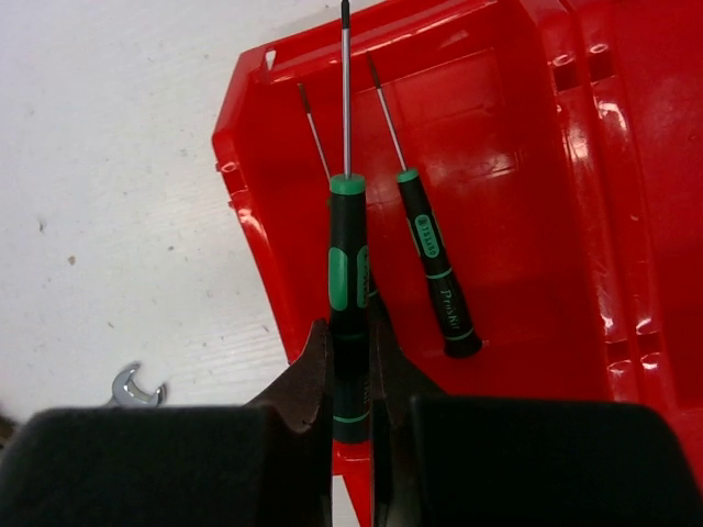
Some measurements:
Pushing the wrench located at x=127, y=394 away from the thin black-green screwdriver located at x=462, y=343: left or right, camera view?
left

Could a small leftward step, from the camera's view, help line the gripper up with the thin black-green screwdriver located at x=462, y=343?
no

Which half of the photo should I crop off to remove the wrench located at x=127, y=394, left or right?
left

